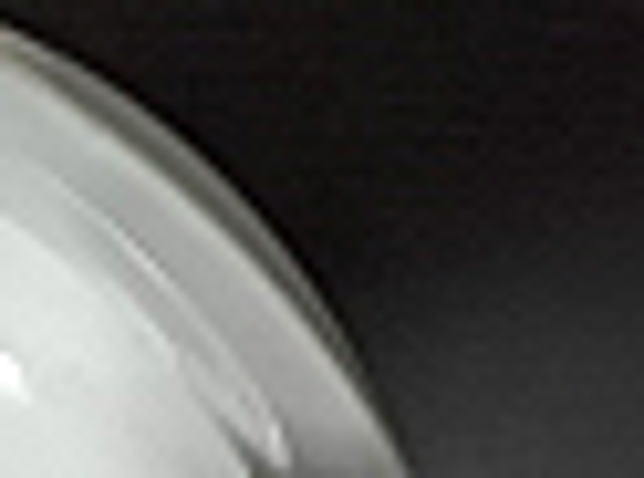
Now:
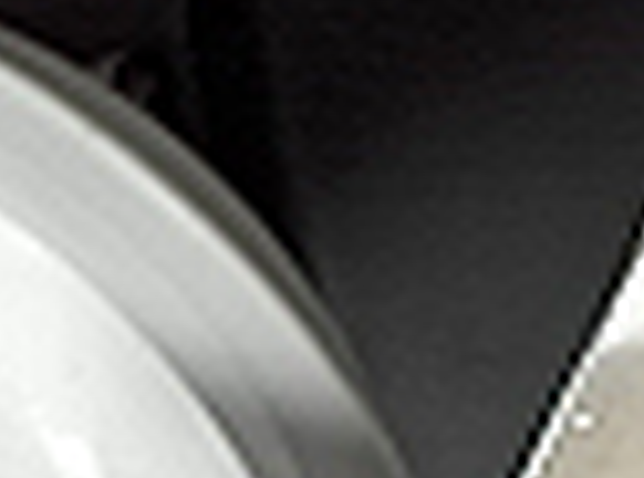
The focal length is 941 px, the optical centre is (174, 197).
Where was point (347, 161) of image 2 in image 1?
hidden
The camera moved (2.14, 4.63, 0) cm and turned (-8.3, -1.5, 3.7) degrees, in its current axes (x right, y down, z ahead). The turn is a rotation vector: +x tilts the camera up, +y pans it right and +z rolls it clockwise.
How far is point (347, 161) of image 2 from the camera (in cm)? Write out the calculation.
In image 1: hidden, so can't triangulate
Depth ≈ 38.6 cm
